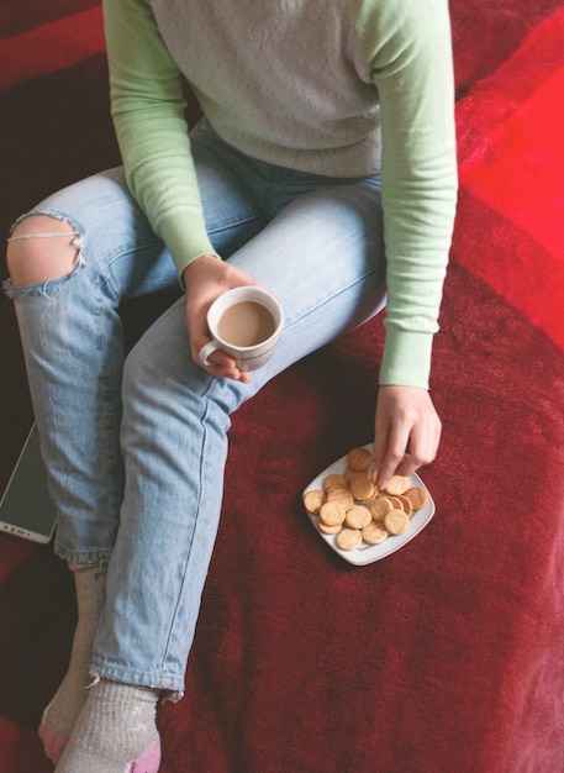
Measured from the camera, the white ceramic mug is four feet away.
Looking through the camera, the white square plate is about five feet away.
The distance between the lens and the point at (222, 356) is four feet.
